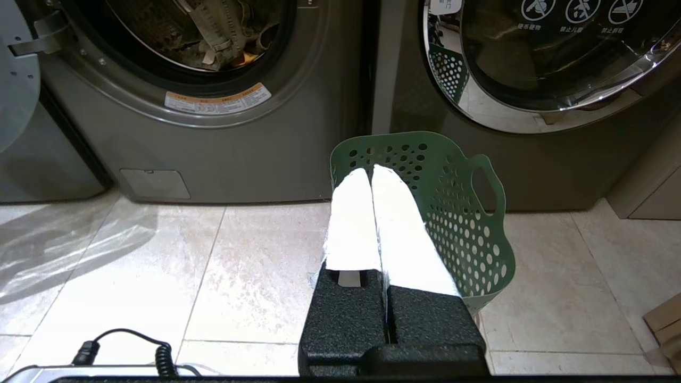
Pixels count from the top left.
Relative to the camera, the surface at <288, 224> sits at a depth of 98.0 centimetres.
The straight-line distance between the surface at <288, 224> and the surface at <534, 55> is 71.3 centimetres.
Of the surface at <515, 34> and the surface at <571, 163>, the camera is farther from the surface at <571, 163>.
